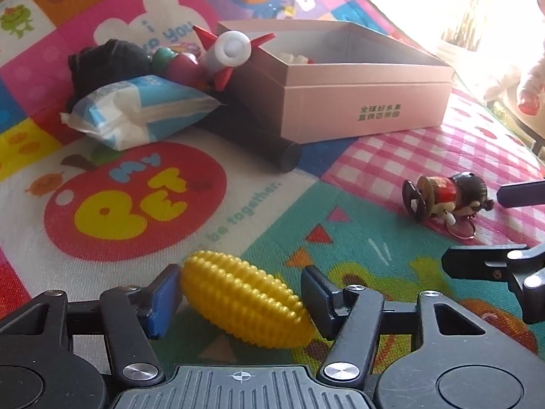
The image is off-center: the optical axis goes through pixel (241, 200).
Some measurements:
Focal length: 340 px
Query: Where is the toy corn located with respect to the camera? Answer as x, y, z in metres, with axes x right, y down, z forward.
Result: 0.002, 0.042, 0.123
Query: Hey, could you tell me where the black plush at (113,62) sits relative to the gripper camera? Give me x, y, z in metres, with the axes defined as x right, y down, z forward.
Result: -0.121, -0.122, 0.298
